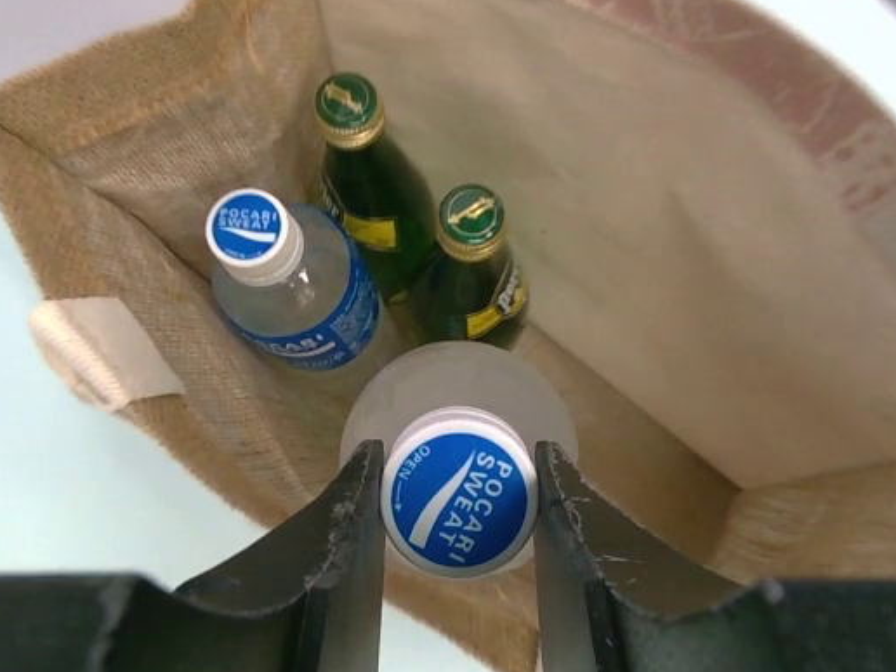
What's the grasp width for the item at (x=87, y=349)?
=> 0.027 meters
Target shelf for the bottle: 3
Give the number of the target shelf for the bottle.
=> The target shelf for the bottle is 3.
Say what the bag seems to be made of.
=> Woven burlap or jute fabric
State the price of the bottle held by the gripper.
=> Can't tell from the photo
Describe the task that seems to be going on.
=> The gripper seems to be putting a bottle into a bag or taking it out.
